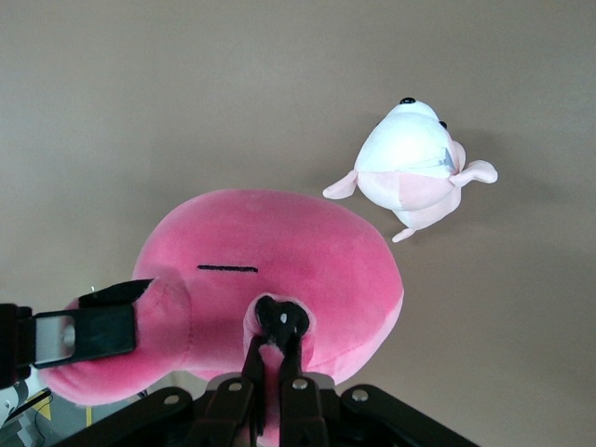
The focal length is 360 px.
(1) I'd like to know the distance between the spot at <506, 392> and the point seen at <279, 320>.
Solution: 502 mm
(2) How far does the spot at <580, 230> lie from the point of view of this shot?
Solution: 427 mm
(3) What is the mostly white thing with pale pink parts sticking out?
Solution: It is a small stuffed toy.
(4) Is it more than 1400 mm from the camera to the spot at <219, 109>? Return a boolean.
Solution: False
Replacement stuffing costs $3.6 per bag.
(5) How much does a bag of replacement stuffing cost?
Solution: $3.6 per bag
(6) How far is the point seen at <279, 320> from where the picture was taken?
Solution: 151 mm
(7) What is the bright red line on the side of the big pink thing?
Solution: The line is black, not red.
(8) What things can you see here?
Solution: A large pink plush toy, a smaller white and pale pink plush toy, and black gripper parts over a plain greyish surface.
